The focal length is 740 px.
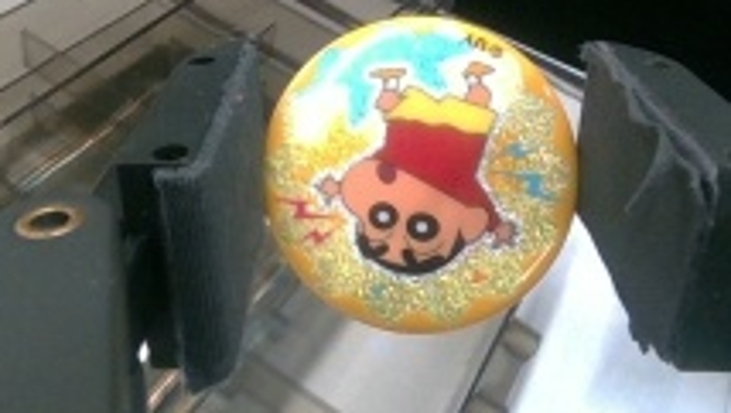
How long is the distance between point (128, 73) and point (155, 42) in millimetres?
17

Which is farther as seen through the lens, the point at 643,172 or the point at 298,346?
the point at 298,346

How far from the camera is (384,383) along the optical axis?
0.911ft

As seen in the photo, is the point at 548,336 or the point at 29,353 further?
the point at 548,336

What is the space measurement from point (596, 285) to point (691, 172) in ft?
0.86

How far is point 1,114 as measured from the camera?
0.913 feet

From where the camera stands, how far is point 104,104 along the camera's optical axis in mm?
305

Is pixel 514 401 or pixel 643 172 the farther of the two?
pixel 514 401

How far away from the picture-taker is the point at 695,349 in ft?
0.29

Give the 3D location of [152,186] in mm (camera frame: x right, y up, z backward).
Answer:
(-23, 2, -80)

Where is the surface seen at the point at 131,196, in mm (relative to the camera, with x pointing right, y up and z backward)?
(-25, 1, -81)

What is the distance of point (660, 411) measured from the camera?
29.8 cm

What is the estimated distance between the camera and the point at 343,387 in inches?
10.73

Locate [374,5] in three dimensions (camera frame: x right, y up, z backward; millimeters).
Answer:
(3, 77, -281)

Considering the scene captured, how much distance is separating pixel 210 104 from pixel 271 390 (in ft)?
0.62

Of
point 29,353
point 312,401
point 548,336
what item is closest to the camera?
point 29,353

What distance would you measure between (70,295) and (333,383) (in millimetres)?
215

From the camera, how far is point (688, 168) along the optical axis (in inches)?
3.21

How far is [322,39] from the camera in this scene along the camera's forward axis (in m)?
0.30

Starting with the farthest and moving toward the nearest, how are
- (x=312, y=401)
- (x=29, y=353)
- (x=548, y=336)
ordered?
(x=548, y=336) > (x=312, y=401) > (x=29, y=353)

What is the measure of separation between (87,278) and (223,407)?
0.657 ft

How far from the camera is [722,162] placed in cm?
7.7

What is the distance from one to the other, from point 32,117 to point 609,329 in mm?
252
